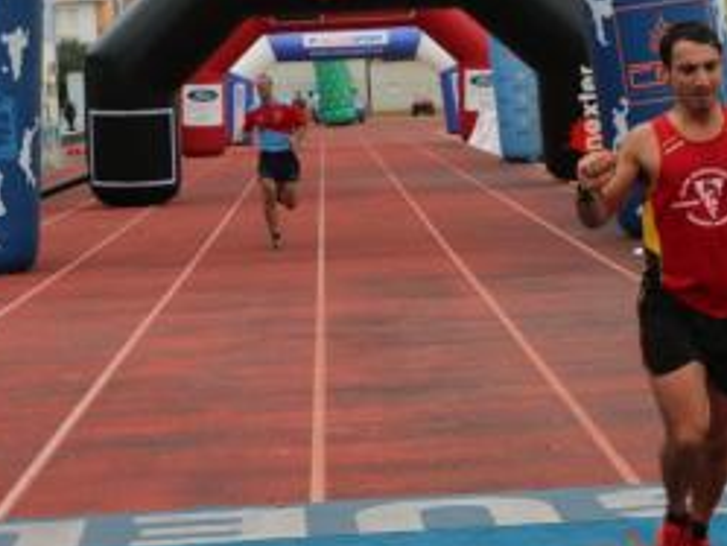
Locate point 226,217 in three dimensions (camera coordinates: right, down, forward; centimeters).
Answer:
(-185, -75, 2581)

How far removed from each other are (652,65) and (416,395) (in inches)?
300

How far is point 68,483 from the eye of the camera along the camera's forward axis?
869 cm

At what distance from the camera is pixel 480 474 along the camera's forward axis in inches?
334

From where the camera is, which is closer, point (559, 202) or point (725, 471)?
point (725, 471)

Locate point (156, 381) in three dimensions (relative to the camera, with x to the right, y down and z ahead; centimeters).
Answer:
(-127, 66, 1167)

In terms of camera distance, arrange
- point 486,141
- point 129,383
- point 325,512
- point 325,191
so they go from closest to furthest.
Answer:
point 325,512 → point 129,383 → point 325,191 → point 486,141

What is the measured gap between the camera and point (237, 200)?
2968 centimetres

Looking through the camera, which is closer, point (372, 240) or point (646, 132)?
point (646, 132)

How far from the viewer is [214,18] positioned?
26.0m

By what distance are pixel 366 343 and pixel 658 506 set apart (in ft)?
18.3

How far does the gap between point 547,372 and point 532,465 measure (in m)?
2.76

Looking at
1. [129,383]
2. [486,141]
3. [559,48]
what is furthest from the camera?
[486,141]

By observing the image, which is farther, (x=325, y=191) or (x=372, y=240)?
(x=325, y=191)

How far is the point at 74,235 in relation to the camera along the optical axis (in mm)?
23744

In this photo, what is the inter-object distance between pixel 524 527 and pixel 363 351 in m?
5.31

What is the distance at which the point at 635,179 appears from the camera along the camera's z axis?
6150mm

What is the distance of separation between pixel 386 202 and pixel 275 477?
64.4ft

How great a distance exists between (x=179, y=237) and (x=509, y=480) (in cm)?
1453

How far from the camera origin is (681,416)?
20.2 feet

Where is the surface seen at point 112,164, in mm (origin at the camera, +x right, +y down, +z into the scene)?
(-3677, -1583, 27965)

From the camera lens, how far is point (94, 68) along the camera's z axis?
26.7m

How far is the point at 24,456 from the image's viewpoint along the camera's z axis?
9394 millimetres
